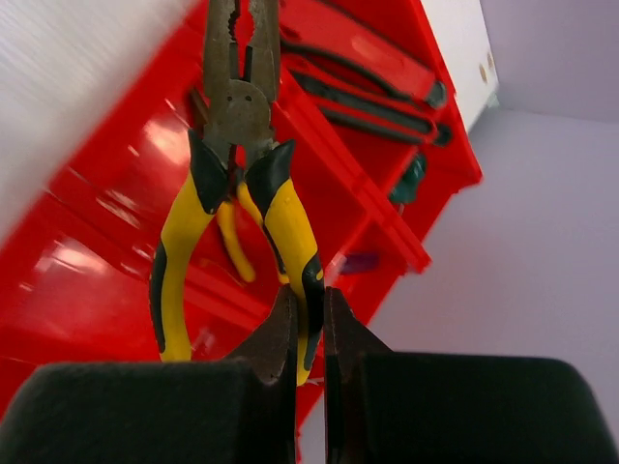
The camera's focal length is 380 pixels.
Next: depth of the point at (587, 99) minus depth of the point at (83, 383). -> around 43.7 centimeters
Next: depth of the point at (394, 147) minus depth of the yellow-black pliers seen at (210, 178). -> around 18.7 centimeters
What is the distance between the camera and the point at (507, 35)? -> around 46.0 centimeters
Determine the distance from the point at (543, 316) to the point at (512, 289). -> around 4.3 centimeters
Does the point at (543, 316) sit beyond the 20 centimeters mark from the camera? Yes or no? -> yes
